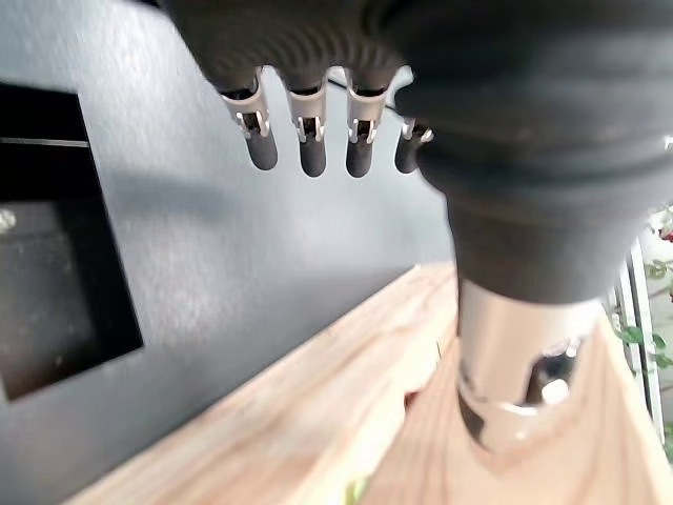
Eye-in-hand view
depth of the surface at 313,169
6.7 inches
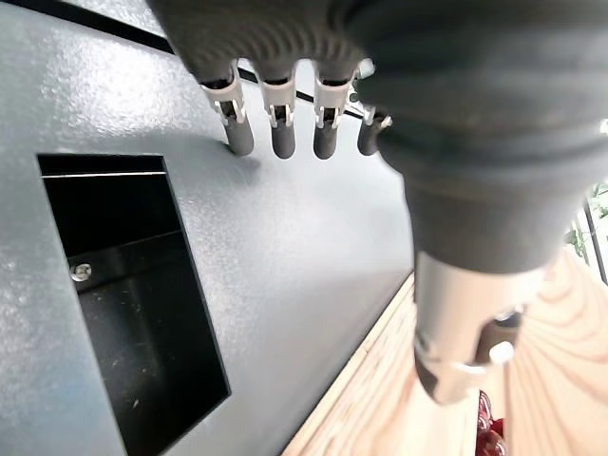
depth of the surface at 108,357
4.2 inches
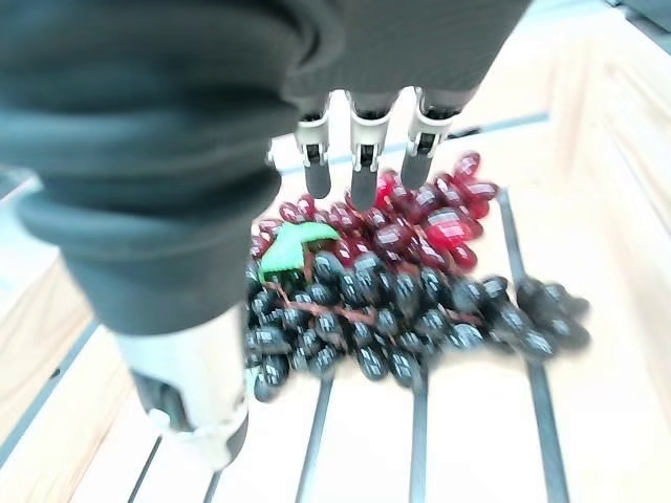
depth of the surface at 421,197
9.9 inches
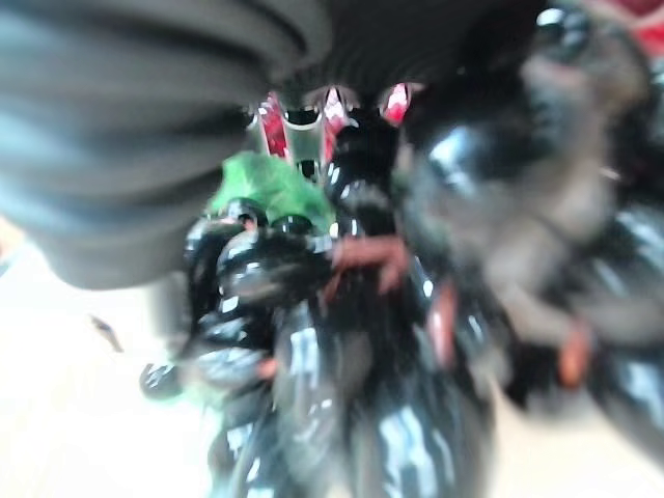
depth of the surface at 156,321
3.0 inches
